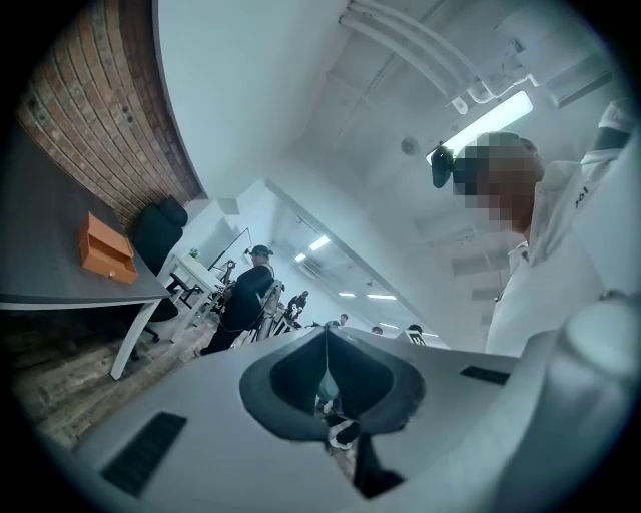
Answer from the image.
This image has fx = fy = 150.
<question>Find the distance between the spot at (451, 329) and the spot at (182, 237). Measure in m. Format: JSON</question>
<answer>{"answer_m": 4.9}</answer>
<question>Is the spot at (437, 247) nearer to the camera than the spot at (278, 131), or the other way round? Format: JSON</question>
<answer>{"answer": "spot at (278, 131)"}</answer>
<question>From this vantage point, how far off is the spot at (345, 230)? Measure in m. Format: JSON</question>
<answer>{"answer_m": 2.0}</answer>
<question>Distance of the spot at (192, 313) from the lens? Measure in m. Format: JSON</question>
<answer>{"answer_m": 1.2}</answer>
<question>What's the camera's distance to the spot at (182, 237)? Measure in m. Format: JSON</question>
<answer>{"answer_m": 1.2}</answer>
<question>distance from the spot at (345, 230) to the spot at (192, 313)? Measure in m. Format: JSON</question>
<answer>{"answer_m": 2.0}</answer>
